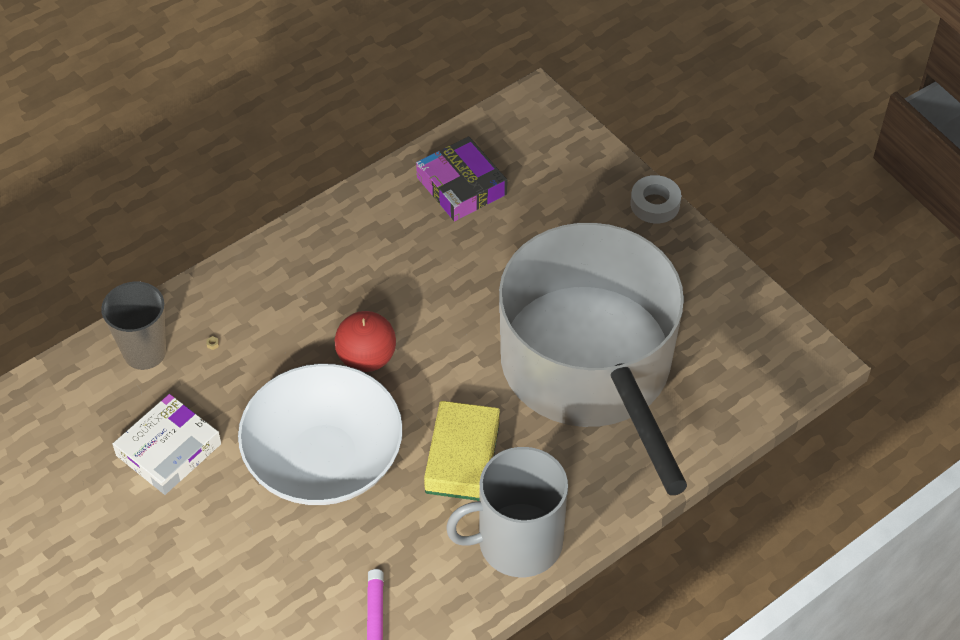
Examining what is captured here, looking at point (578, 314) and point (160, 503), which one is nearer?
point (160, 503)

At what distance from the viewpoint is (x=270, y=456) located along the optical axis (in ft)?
6.288

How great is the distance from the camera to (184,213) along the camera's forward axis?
291.7cm

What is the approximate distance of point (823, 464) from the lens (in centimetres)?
263.7

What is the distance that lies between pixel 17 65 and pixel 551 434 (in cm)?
157.8

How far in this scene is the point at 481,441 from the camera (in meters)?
1.904

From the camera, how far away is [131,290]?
6.440 ft

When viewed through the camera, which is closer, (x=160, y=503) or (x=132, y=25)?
(x=160, y=503)

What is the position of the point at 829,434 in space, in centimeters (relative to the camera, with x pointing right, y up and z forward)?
(52.8, -17.3, 266.9)

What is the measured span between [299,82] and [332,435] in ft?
4.208

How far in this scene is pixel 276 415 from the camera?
194.0 centimetres

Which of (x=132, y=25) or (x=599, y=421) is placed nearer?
(x=599, y=421)

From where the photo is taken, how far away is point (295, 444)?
193.3 cm

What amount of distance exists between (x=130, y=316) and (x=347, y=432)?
0.283 m

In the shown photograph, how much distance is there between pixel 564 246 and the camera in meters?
1.997

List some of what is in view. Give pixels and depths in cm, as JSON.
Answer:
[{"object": "box", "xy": [167, 444], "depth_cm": 190.6}, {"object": "bowl", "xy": [320, 434], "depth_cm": 194.0}]

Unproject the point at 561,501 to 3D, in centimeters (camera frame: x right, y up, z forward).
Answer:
(8.1, -18.1, 176.4)

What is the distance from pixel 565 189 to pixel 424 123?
92.3cm
